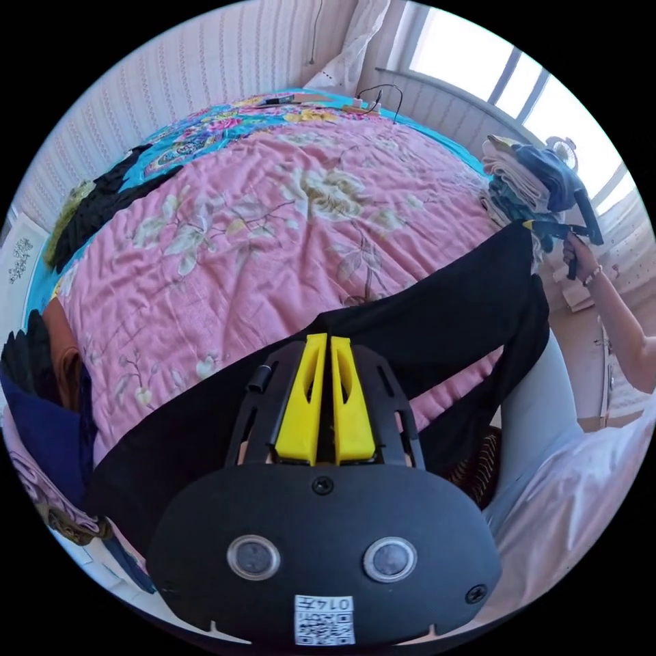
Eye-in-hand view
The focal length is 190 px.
The camera sees the spot at (x=326, y=502) at a depth of 42mm.
Ranking the spot at (x=452, y=199) and the spot at (x=236, y=318) by depth, the farther comes out as the spot at (x=452, y=199).
Measured from the camera, the spot at (x=292, y=307) is 252mm away.
By my estimate, the spot at (x=313, y=180) is 336mm from the camera.
The vector from the spot at (x=236, y=318) to the spot at (x=447, y=390) has a length of 315mm.
The depth of the spot at (x=457, y=444) is 227mm.
In camera coordinates, the spot at (x=447, y=390) has a depth of 248mm.
Between the spot at (x=326, y=502) and the spot at (x=457, y=444), the distance is 292mm.
